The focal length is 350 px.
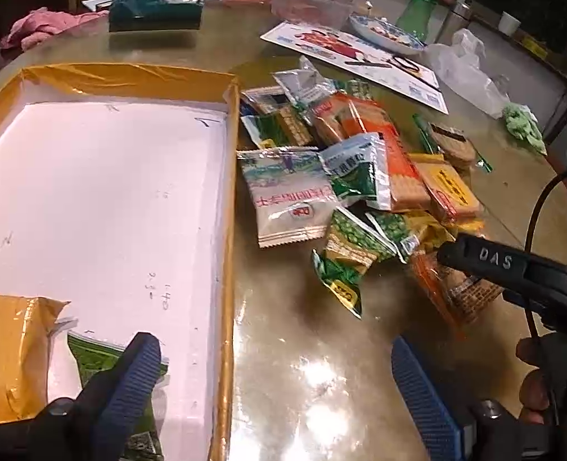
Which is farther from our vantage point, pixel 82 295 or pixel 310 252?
pixel 310 252

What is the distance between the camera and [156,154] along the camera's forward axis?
0.876 feet

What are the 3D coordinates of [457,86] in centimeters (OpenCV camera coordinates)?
(34.8, -29.1, 58.9)

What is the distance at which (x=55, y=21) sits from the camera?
0.437 metres

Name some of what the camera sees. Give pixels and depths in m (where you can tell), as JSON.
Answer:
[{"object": "yellow-taped tray", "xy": [227, 212]}, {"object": "plastic bag", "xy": [464, 68], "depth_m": 0.571}, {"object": "printed leaflet", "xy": [352, 56], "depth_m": 0.536}, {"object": "teal box", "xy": [157, 3], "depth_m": 0.409}, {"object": "yellow packet", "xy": [4, 343], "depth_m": 0.120}, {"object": "green packet", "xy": [99, 359], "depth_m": 0.137}]

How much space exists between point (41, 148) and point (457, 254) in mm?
330

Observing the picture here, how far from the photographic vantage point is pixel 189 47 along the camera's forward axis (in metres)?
0.480

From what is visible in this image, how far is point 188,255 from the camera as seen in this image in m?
0.217

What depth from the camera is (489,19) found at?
1.247 metres

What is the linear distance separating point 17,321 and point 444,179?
36.4 cm

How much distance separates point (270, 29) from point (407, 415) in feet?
2.004

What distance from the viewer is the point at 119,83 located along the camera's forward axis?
0.939 ft

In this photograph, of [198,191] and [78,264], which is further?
[198,191]

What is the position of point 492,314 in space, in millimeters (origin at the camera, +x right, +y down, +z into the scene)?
(207, 80, 290)

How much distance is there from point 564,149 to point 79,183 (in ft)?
4.778

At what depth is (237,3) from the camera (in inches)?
24.86

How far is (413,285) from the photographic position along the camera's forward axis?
290mm

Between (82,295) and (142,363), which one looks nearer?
(142,363)
